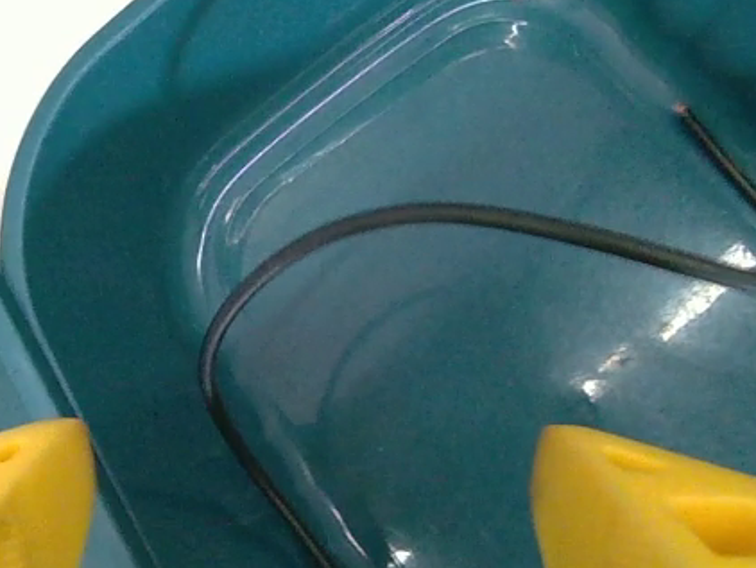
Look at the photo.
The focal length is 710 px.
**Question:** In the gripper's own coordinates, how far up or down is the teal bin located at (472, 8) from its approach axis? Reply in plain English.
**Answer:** Move 3.5 cm up.

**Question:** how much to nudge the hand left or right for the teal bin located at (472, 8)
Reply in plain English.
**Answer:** About 4.3 cm to the right, I think.

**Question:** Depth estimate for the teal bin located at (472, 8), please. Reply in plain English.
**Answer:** I'd say 19.0 cm.

